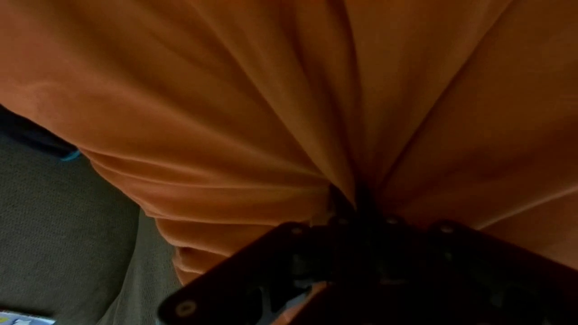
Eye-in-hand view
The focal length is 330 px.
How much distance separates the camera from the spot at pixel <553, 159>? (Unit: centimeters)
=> Roughly 12.6 centimeters from the viewpoint.
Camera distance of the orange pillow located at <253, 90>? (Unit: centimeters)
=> Approximately 14.2 centimeters.
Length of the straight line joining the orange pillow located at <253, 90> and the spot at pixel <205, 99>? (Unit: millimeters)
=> I'd say 22 millimeters.
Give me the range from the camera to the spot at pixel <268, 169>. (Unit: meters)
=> 0.153 meters.
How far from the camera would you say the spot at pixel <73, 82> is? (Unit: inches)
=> 5.8 inches.
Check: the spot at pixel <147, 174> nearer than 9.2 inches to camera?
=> yes
